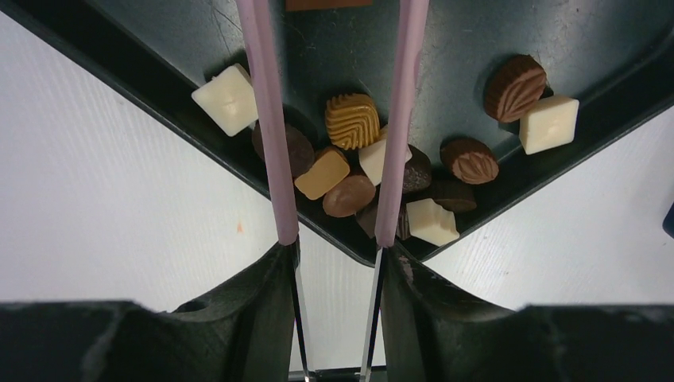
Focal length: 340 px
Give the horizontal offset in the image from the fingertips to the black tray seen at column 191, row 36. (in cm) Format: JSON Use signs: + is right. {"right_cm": -6.9}
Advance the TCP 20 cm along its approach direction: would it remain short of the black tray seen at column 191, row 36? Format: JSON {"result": false}
